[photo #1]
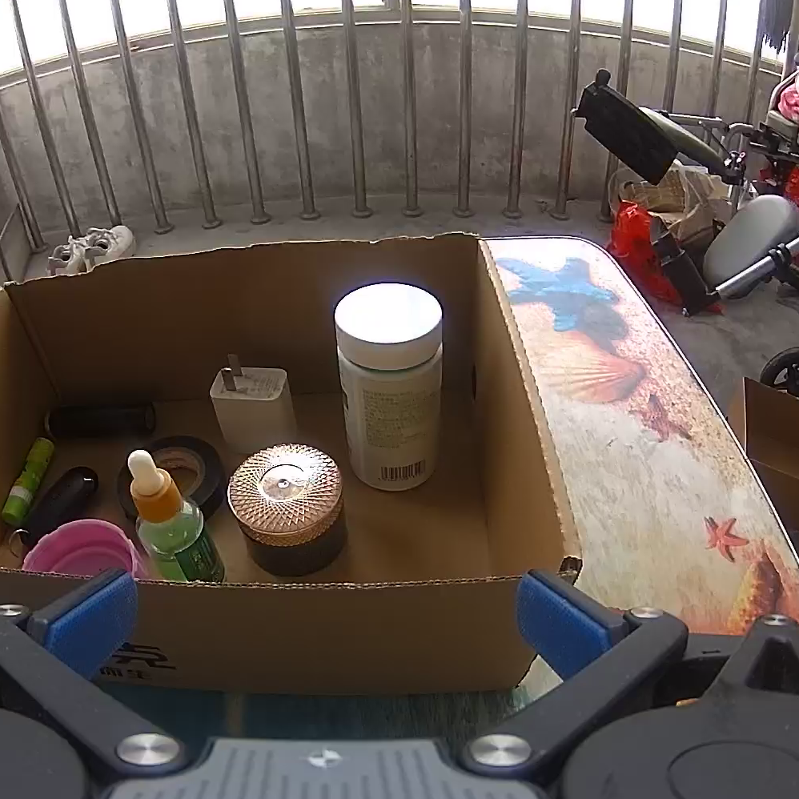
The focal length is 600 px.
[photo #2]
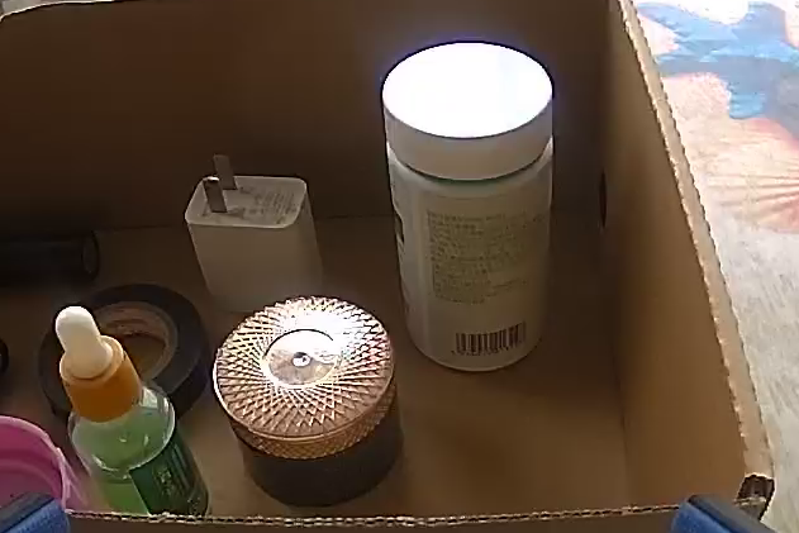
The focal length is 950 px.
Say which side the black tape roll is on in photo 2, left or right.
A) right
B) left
B
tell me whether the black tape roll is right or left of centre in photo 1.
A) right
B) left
B
